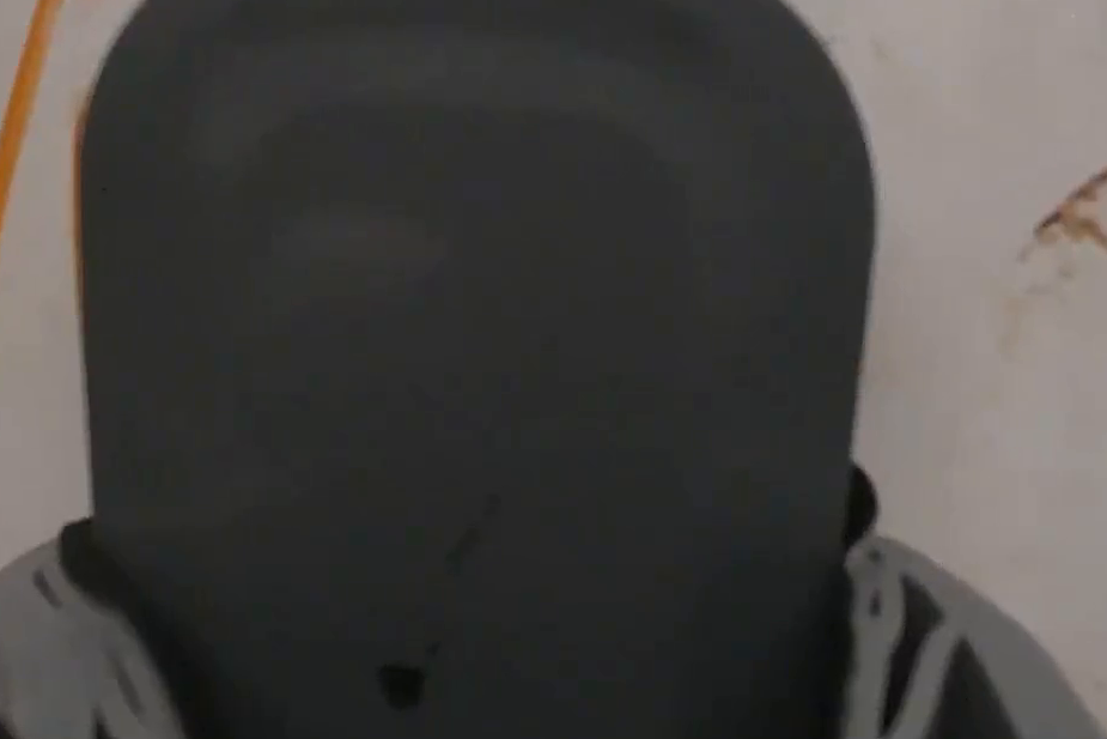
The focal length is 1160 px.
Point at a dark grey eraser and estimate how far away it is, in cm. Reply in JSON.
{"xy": [472, 292], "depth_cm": 8.6}
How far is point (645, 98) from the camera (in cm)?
8.3
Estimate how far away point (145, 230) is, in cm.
8.9
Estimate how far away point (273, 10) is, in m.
0.09
